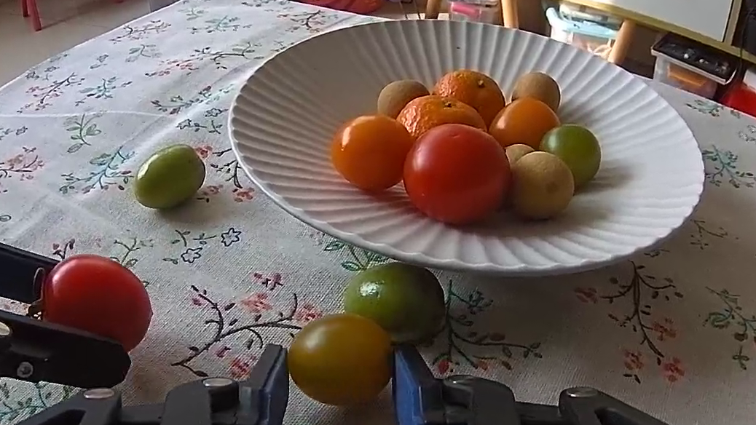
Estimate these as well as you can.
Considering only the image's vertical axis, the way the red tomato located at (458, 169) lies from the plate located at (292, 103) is down.
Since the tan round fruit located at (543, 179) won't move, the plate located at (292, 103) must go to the right in the image to meet it.
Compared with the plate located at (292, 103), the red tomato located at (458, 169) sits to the right in the photo.
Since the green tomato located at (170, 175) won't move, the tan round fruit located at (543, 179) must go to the left in the image to meet it.
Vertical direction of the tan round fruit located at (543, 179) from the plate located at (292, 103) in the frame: down
